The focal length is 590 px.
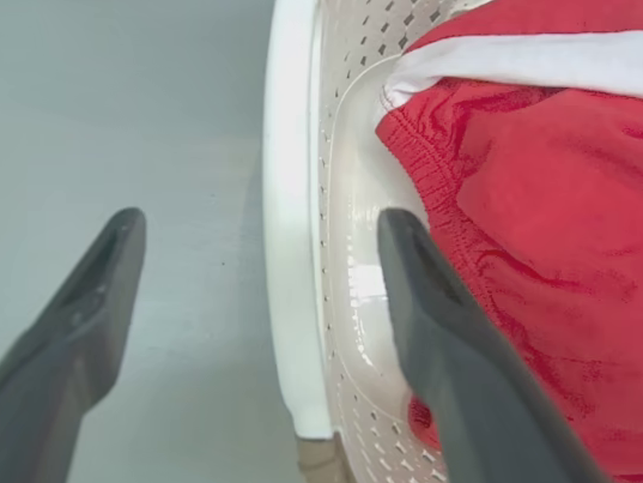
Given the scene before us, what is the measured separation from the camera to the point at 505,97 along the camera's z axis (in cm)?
22.4

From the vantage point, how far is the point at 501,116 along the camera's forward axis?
0.706ft

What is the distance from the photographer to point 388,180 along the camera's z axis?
0.825 ft

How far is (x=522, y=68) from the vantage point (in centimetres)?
21.7

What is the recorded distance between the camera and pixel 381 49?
24.3cm

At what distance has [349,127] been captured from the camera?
0.828 feet

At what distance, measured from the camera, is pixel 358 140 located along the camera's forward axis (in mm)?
252

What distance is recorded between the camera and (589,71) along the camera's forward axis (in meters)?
0.212
